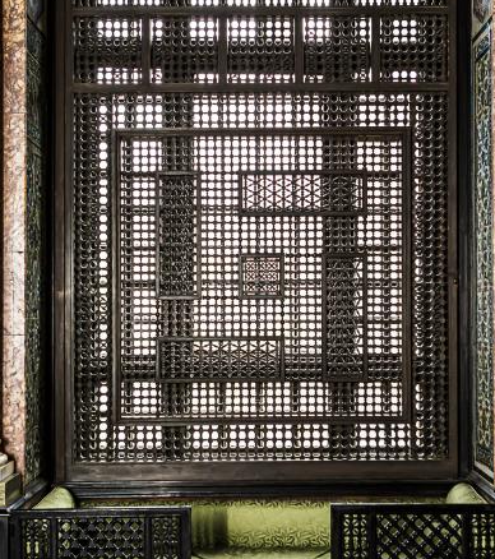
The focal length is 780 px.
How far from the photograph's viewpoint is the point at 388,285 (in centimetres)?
433

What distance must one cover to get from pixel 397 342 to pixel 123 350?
1521 millimetres

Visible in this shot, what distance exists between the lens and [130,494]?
4293mm

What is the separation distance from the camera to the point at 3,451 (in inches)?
152

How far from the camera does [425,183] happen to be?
4.38 meters

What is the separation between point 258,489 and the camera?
14.2 feet

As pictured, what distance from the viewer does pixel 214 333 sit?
433 cm

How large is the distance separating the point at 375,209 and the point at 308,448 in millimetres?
1376

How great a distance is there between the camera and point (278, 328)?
433 cm

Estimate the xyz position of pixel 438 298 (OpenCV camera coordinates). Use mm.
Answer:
(1065, 103, 4354)

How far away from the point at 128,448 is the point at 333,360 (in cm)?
124

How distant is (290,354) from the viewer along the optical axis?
4320mm

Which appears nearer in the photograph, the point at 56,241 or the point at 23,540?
the point at 23,540

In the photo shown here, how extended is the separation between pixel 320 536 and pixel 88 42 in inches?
119

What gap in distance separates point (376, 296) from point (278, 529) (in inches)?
54.6

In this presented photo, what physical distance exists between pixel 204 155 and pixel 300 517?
2068 millimetres

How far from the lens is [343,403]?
14.2ft

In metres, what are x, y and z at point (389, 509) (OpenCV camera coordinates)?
(0.66, 1.06, 3.60)

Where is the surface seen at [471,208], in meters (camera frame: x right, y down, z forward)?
(1.24, -0.39, 4.34)

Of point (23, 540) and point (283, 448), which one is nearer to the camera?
point (23, 540)

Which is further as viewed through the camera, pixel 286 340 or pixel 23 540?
pixel 286 340
